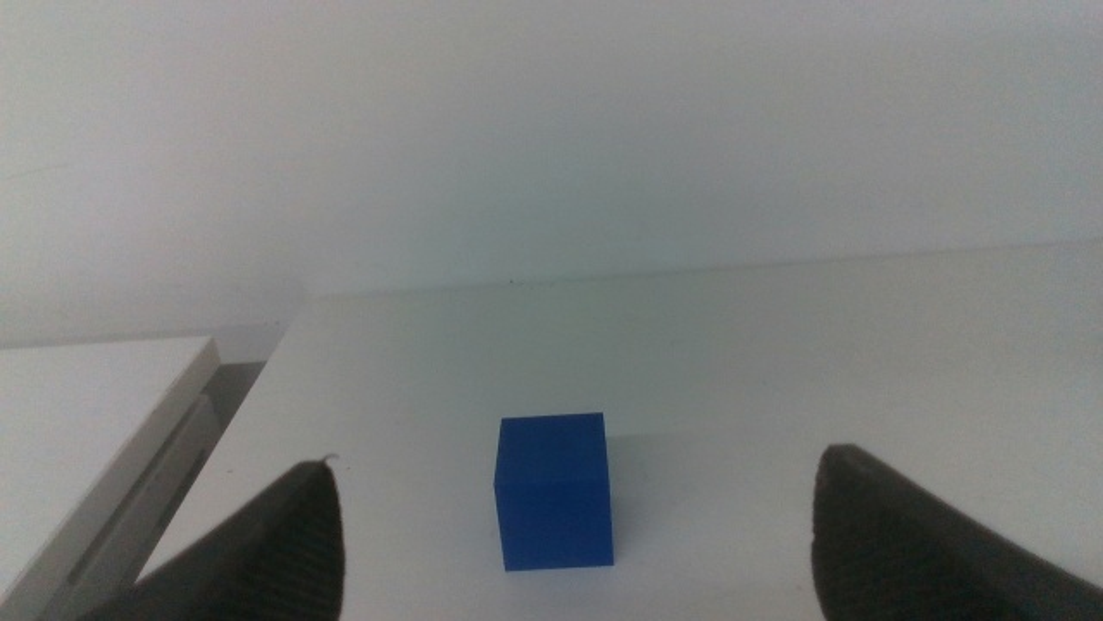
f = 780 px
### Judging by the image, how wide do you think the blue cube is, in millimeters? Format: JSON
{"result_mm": 49}

